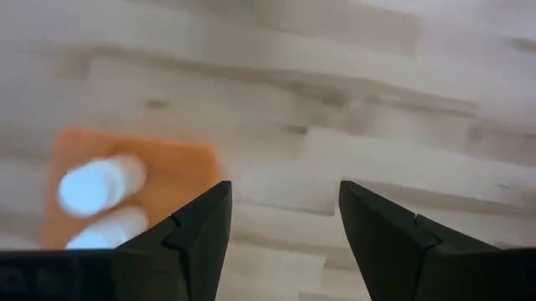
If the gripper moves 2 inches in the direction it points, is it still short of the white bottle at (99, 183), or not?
Yes
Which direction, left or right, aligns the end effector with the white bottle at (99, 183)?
Left
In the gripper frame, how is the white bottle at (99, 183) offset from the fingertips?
Left: 5.3 inches; down: 1.5 inches; forward: 3.3 inches
